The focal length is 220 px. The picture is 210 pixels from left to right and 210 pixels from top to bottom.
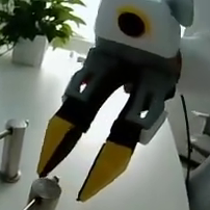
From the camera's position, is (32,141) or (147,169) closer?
(32,141)

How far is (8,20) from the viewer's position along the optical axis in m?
0.716

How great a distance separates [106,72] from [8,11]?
77.5 cm

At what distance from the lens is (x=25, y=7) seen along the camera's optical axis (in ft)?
2.496

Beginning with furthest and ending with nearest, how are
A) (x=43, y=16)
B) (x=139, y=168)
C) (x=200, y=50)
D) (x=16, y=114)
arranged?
(x=43, y=16) → (x=16, y=114) → (x=139, y=168) → (x=200, y=50)

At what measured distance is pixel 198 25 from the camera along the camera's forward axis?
2226 millimetres

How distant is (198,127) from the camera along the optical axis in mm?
2435

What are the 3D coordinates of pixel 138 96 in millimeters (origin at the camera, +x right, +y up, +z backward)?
(29, 8, -185)

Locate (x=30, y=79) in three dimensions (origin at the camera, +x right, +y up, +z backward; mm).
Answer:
(-217, 79, -629)

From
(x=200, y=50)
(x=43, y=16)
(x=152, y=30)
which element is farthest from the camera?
(x=43, y=16)

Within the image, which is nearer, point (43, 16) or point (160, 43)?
point (160, 43)

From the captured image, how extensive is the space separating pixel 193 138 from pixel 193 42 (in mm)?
1583

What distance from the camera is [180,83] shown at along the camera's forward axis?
9.85 inches

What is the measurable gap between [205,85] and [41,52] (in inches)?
27.98

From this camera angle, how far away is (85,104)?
182 millimetres

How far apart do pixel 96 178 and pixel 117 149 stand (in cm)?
2.6

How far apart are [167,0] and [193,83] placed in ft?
0.364

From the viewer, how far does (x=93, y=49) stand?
8.44 inches

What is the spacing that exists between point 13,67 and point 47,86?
23.6 centimetres

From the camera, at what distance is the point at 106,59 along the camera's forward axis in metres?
0.205

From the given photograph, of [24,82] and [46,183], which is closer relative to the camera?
[46,183]

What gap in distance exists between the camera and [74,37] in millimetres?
2524

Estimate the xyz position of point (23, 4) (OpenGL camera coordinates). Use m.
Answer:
(-0.286, 0.403, -0.762)
